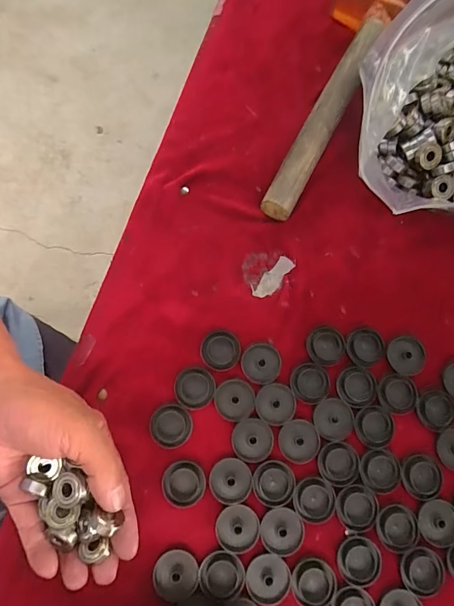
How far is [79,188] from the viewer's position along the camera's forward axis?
1.14 m

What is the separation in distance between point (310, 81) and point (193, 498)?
40.9 centimetres

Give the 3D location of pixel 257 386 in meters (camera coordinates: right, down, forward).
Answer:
(0.025, 0.069, 0.313)

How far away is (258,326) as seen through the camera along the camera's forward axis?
1.072 ft

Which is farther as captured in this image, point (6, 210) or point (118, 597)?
point (6, 210)

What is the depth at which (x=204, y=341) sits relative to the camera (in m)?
0.32

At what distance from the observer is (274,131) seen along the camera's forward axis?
377mm

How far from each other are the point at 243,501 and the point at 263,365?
0.347 feet

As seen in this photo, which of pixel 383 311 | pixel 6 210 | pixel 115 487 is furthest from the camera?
pixel 6 210

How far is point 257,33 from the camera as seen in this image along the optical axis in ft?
1.27

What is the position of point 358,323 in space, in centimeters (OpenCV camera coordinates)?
(11.8, 1.8, 33.9)

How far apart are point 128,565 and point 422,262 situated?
351 mm

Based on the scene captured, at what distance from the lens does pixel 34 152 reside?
46.42 inches

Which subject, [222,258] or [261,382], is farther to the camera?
[222,258]

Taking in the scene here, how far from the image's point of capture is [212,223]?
1.159ft

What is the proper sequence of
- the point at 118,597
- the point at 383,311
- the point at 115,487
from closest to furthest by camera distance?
the point at 115,487 < the point at 118,597 < the point at 383,311

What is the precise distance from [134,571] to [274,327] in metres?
0.21

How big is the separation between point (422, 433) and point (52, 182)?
1.20m

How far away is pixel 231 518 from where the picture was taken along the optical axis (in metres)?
0.29

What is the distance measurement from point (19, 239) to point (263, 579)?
1102 millimetres

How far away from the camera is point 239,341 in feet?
1.05

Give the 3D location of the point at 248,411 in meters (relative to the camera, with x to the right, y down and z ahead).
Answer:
(0.017, 0.088, 0.306)

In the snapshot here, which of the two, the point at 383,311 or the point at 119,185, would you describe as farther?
the point at 119,185
